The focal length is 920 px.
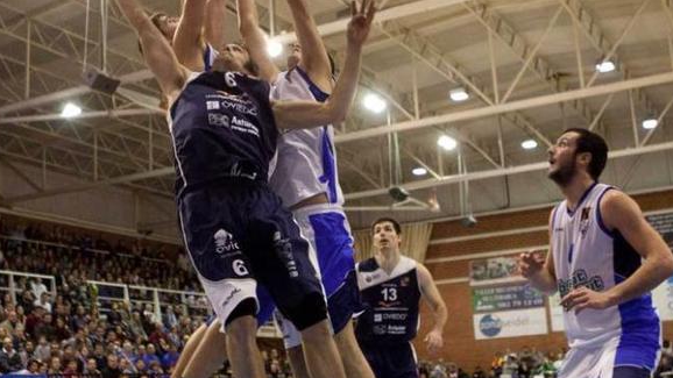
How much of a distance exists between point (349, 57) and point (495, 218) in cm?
2894

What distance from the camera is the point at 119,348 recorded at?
17.6 meters

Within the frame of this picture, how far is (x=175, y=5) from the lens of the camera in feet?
59.6

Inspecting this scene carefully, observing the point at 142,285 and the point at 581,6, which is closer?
the point at 581,6

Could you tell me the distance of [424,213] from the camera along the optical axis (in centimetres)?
3323

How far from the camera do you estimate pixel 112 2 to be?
59.6 feet

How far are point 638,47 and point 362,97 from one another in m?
6.81

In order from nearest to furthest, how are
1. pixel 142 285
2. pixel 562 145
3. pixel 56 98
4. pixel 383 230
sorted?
pixel 562 145, pixel 383 230, pixel 56 98, pixel 142 285

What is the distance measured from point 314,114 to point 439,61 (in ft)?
61.4

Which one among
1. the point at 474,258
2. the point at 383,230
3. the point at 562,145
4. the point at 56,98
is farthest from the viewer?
the point at 474,258

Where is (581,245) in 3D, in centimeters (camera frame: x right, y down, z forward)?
(103, 24, 383)

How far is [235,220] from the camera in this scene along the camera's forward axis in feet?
11.7

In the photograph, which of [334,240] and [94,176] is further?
[94,176]

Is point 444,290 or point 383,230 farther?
point 444,290

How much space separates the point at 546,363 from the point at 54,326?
15.1 metres

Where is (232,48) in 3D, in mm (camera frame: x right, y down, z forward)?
(-490, -665, 4369)

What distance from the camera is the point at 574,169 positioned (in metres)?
3.96

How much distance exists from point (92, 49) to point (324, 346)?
708 inches

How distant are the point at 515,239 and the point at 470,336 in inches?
145

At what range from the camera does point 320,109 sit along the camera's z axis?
12.9 feet

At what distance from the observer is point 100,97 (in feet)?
75.6

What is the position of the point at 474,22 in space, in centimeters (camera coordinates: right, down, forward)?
(306, -370, 2027)

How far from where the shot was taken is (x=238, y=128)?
3745mm
